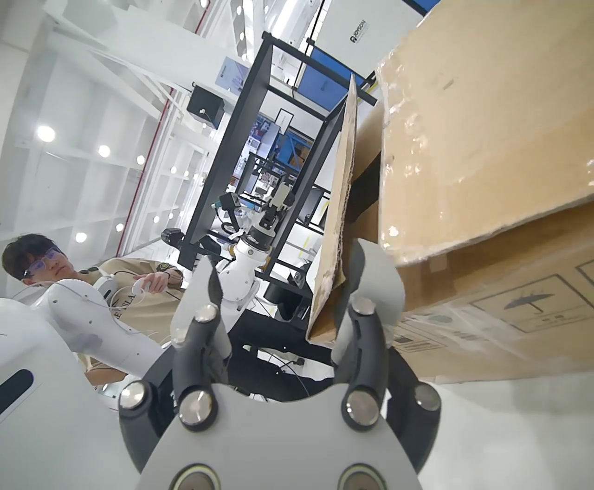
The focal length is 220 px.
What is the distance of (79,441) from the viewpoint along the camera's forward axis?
0.25 meters

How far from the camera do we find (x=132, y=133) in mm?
4320

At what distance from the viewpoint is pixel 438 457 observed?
21.1cm

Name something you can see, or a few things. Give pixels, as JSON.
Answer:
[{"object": "taped box", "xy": [487, 139]}]

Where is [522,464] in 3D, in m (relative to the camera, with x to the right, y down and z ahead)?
(0.178, 0.160, 0.149)

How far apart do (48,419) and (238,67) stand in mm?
4314

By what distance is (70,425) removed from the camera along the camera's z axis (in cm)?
24.8

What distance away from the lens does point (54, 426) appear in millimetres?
234

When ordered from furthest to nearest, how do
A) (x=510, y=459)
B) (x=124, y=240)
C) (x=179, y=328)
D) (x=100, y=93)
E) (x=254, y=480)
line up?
(x=124, y=240)
(x=100, y=93)
(x=510, y=459)
(x=179, y=328)
(x=254, y=480)

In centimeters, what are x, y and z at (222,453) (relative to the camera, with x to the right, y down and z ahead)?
(-1.5, 4.5, 5.0)

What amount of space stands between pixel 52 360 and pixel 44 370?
0.054ft

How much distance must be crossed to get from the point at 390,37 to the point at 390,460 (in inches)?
145.67

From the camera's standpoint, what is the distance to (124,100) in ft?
12.62

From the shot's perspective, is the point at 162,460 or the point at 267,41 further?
the point at 267,41

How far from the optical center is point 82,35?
2.66m

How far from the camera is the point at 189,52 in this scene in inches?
121.33

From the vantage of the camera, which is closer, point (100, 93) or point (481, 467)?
point (481, 467)

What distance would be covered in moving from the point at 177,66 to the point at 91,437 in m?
4.42
